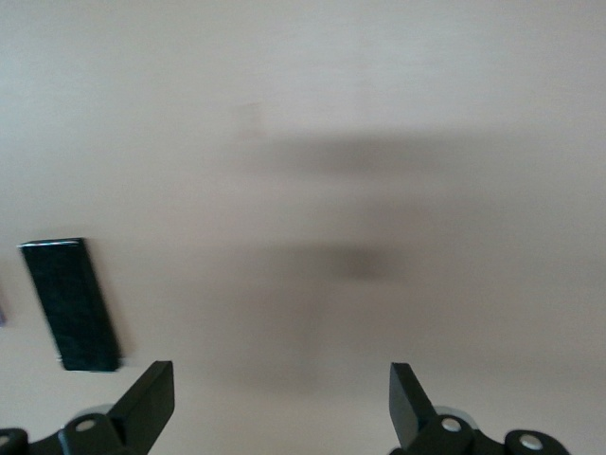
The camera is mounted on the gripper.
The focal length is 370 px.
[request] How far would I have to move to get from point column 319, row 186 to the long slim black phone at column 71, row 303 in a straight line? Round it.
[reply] 12 in.
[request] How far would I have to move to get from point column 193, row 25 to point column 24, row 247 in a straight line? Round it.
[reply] 11 in.
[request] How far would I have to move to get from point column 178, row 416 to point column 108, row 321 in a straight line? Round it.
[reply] 6 in.
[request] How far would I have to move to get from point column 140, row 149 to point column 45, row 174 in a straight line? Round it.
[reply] 4 in.
